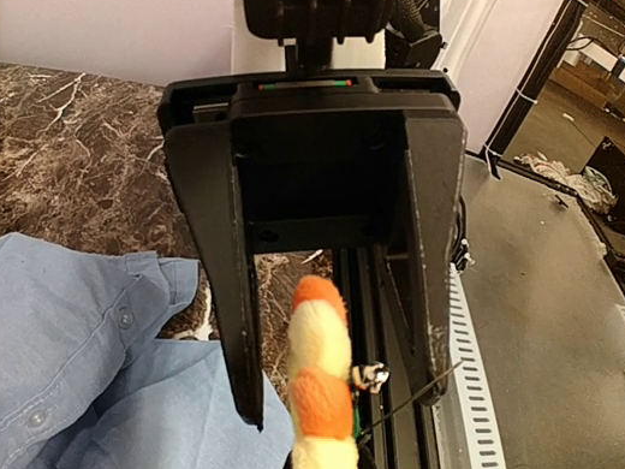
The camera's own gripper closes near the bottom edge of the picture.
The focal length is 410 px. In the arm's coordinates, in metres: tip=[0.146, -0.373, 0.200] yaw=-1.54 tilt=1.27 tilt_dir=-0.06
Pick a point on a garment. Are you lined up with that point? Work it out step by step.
Garment: at (55, 362)
Spot straight below the gripper: (319, 468)
Offset right in the picture ≈ -0.105 m
Offset up in the picture ≈ 0.055 m
Picture right, in the arm's axes = (cos(yaw), sin(yaw)) = (cos(-1.54), sin(-1.54)) = (0.031, -1.000)
Picture up, in the arm's axes = (-sin(yaw), cos(yaw)) = (1.000, 0.031)
Move = offset right * picture right + offset up * picture up = -0.105 * (0.031, -1.000) + 0.055 * (1.000, 0.031) = (0.052, 0.107) m
Target = tip + move = (0.146, -0.373) + (0.052, 0.107) = (0.198, -0.266) m
Length of the move = sqrt(0.052^2 + 0.107^2) = 0.119 m
Lined up (within 0.02 m)? 0.119 >= 0.02, so no
